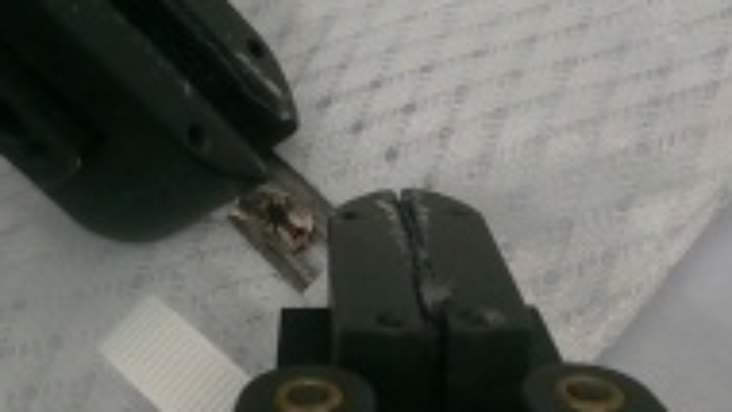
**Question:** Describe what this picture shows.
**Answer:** A dark gripper with its jaws closed is seen over a pale, textured cloth, with another dark device at the upper left, a small worn metallic-looking piece between them and a white ribbed strip at the lower left.

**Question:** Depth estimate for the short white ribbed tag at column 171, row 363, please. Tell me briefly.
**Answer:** That's 10.9 centimetres.

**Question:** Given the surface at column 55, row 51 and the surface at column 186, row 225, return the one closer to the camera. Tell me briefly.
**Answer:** The surface at column 55, row 51, it seems.

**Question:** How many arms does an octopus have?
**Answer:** An octopus has eight arms.

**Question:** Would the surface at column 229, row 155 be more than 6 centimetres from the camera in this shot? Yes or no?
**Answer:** Yes.

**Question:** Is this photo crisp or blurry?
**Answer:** It is rather blurry, with soft edges and little fine detail.

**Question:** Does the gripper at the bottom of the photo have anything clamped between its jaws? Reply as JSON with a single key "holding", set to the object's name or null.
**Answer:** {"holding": null}

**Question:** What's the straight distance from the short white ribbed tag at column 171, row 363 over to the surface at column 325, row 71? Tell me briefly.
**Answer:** Approximately 5.0 centimetres.

